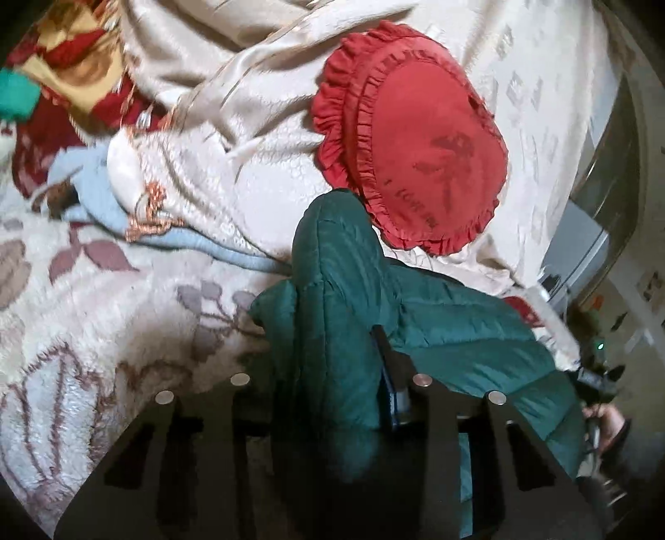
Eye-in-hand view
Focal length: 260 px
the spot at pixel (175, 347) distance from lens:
4.3 in
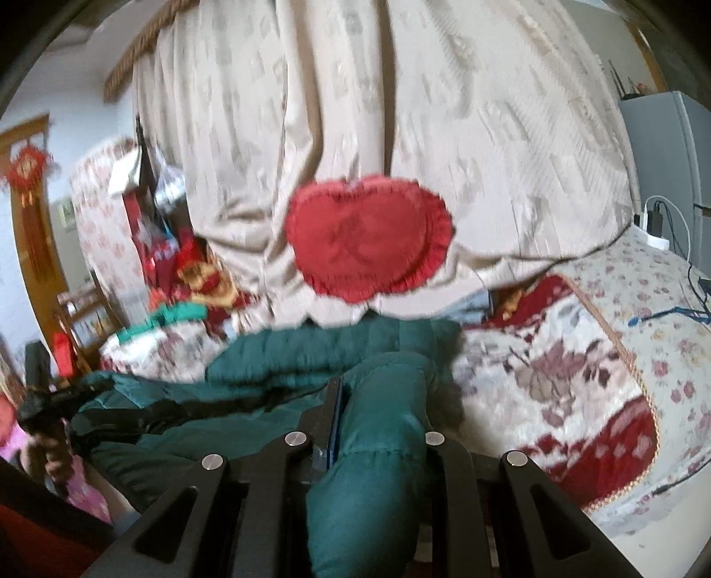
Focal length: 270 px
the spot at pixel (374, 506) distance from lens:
2.4 in
